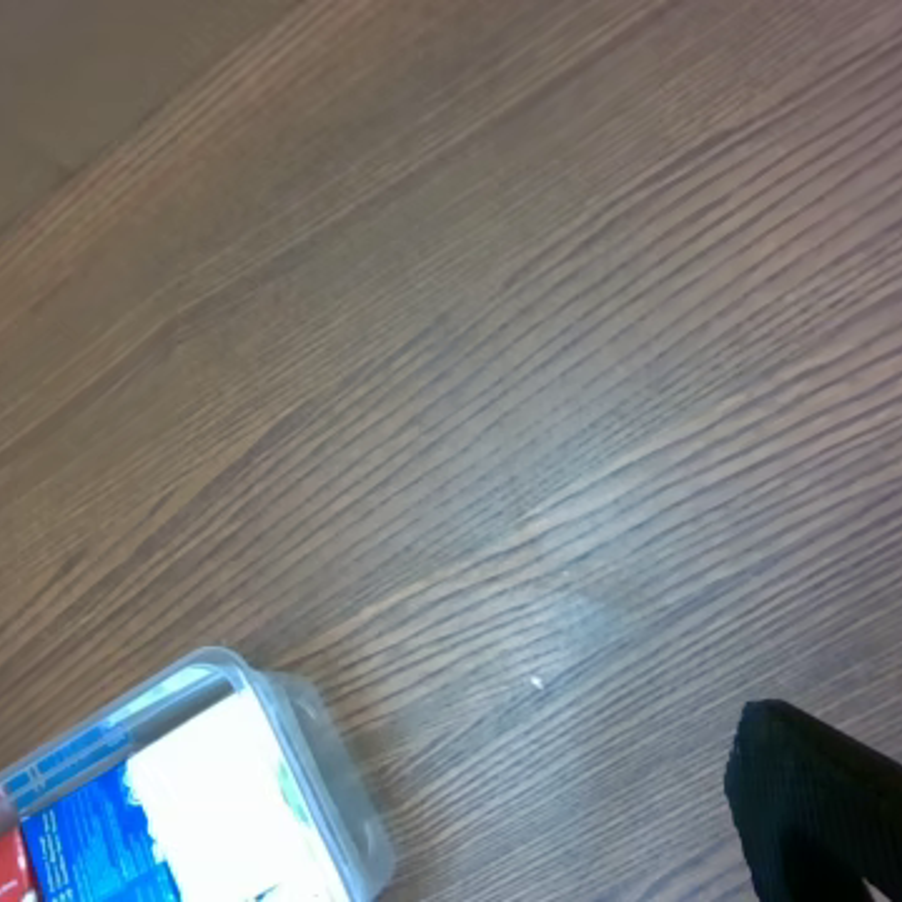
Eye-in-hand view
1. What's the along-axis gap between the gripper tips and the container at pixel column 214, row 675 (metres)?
The container at pixel column 214, row 675: 0.231 metres.
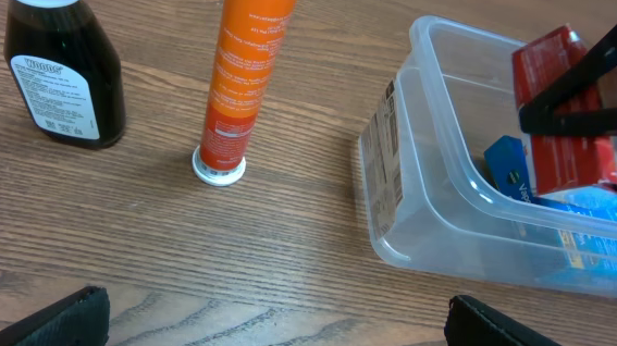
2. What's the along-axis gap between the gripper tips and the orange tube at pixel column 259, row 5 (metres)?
The orange tube at pixel column 259, row 5: 0.073 metres.
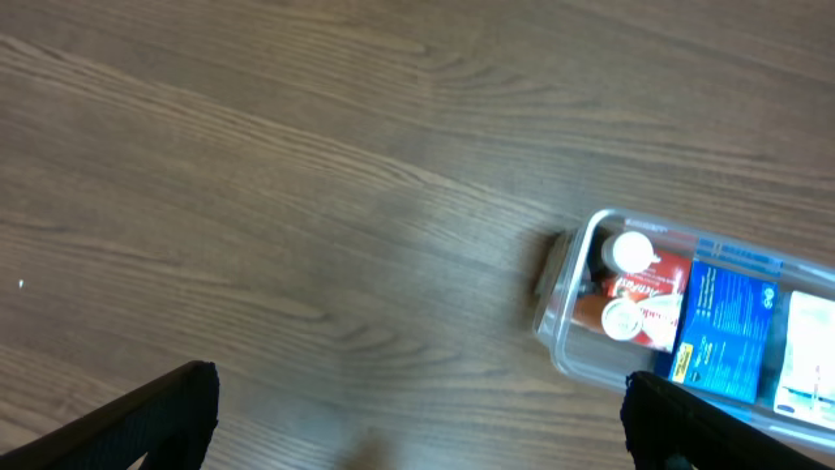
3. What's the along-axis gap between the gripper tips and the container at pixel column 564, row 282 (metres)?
The container at pixel column 564, row 282: 0.222 metres.
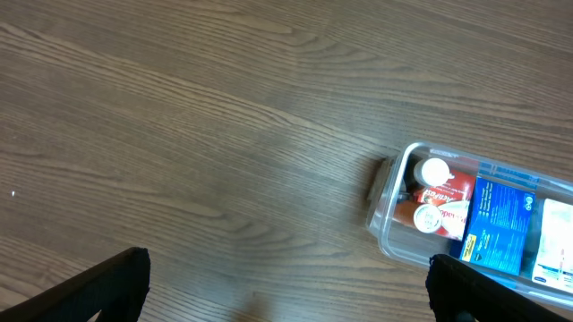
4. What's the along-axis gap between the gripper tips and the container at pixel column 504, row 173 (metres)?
The container at pixel column 504, row 173: 0.225 metres.
